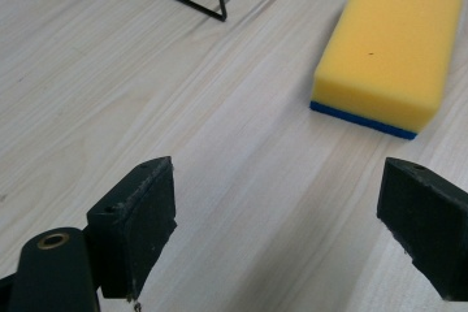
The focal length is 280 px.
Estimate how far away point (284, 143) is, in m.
0.183
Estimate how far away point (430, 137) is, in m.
0.178
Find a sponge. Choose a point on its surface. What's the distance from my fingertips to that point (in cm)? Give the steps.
Where the fingertips would meet: at (276, 174), depth ≈ 11.4 cm
Sponge: at (381, 72), depth ≈ 16.0 cm
Forward = object depth − fingertip depth = 16.0 − 11.4 = 4.6 cm
Right of the fingertips ≈ 6.4 cm
Down from the fingertips ≈ -5.5 cm
Distance = √(forward² + right² + down²) = √(4.6² + 6.4² + (-5.5)²) = 9.6 cm
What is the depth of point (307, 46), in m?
0.220
